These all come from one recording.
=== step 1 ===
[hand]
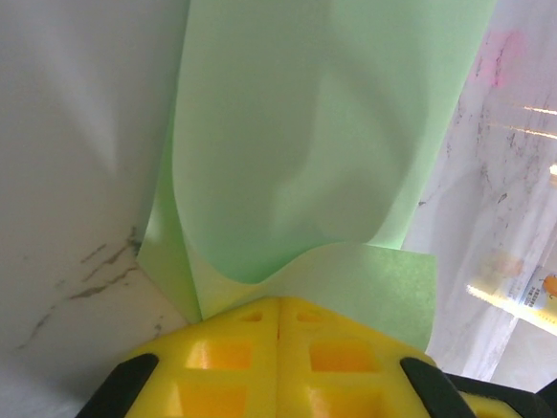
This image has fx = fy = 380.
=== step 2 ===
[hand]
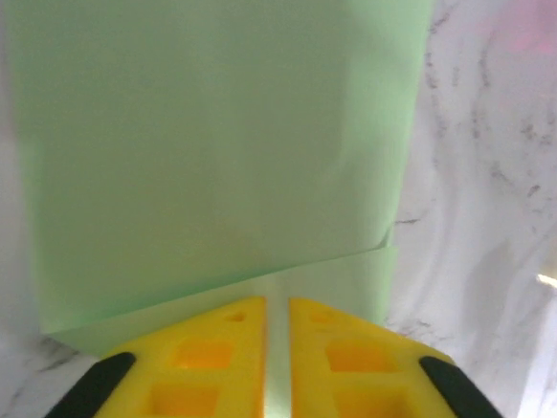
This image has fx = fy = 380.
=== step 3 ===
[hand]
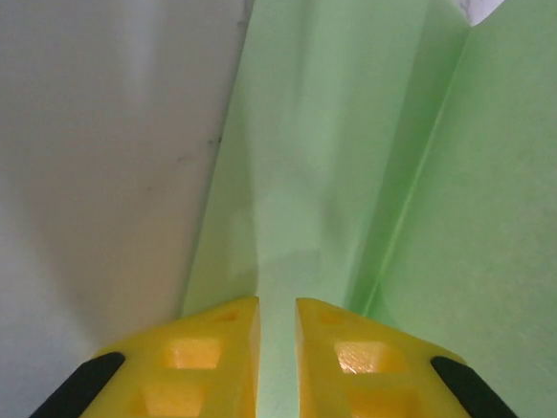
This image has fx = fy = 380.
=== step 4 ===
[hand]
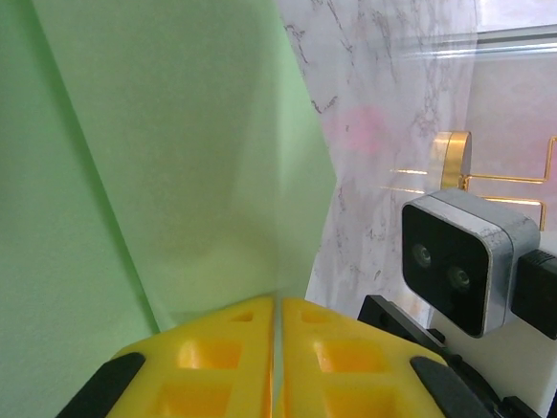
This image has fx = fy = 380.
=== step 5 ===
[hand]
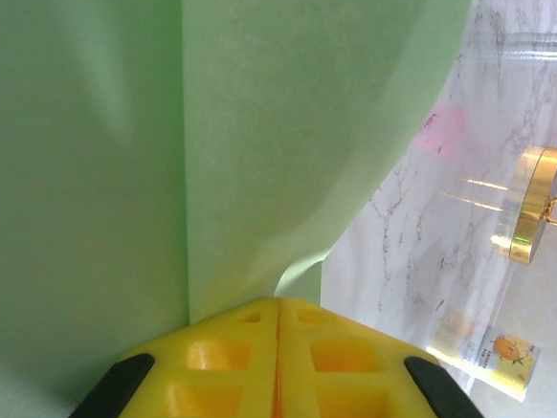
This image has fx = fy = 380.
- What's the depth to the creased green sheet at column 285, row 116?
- Approx. 3.4 in.
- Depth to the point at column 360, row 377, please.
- Approx. 2.3 in.
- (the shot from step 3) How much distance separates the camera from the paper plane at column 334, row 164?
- Approx. 3.7 in.
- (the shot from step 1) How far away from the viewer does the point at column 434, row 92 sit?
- Approx. 4.3 in.
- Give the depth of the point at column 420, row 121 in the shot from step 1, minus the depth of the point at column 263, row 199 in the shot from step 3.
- 1.2 in.
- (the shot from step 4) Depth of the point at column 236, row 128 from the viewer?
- Approx. 3.6 in.
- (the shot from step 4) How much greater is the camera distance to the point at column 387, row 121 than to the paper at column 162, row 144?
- Approx. 6.4 in.
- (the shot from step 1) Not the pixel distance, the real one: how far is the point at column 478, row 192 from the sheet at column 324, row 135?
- Approx. 5.1 in.
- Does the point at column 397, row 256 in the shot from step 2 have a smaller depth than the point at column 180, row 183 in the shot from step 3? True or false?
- False.
